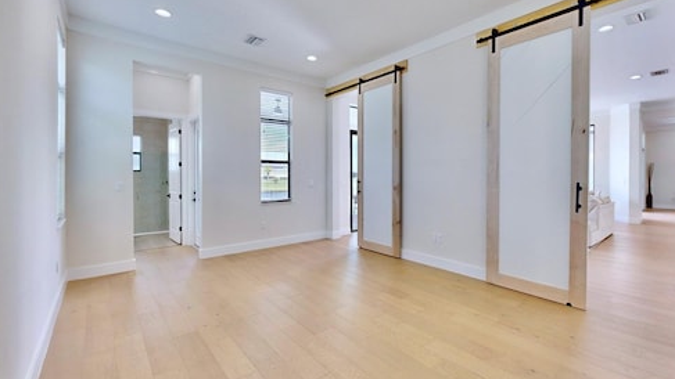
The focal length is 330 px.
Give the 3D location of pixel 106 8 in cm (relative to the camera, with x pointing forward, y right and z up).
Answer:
(370, -237, 191)

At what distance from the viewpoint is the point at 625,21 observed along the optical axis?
10.7ft

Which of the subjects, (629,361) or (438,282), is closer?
(629,361)

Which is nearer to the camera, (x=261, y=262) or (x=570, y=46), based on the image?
(x=570, y=46)

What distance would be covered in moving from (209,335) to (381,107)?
3585 millimetres

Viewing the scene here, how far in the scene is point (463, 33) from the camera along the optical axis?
358cm

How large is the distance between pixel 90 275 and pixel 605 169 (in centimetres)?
1052

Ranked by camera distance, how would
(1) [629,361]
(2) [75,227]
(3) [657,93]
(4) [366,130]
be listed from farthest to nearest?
1. (3) [657,93]
2. (4) [366,130]
3. (2) [75,227]
4. (1) [629,361]

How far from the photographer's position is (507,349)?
6.96 ft

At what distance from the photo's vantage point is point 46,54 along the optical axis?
2.66m

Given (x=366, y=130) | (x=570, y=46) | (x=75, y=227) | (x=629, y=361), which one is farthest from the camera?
(x=366, y=130)

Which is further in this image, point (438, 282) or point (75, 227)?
point (75, 227)

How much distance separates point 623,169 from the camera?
7.21 meters

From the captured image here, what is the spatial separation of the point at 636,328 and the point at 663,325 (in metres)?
0.24

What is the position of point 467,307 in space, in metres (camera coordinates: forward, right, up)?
(2.82, 1.18, -1.05)

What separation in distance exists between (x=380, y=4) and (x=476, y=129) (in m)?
1.70

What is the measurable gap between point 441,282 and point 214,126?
151 inches

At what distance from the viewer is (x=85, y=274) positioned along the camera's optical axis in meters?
4.23

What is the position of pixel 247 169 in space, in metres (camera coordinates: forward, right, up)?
(5.35, -1.35, 0.33)

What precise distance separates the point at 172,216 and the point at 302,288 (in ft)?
12.7

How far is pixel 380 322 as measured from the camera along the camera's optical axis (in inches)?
103

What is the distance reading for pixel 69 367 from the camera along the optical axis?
2.32 metres

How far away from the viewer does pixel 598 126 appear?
772 centimetres
